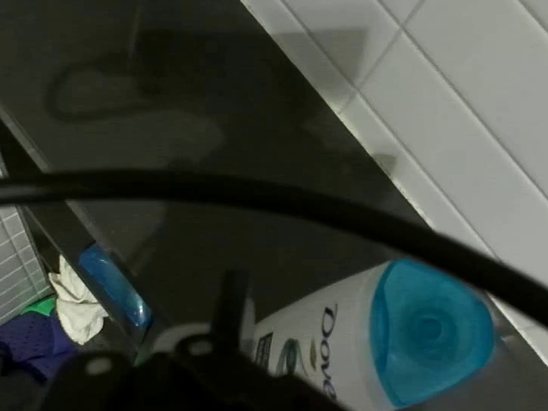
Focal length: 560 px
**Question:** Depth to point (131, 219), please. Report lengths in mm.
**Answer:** Its depth is about 389 millimetres.

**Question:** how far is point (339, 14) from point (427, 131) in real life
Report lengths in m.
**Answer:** That's roughly 0.105 metres.

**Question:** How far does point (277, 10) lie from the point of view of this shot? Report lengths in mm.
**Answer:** Somewhere near 453 millimetres.

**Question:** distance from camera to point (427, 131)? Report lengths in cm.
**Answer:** Depth: 39.4 centimetres.

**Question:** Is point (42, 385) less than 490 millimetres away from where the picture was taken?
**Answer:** Nope

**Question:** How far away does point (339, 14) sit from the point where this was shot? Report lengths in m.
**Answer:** It's about 0.402 metres away.

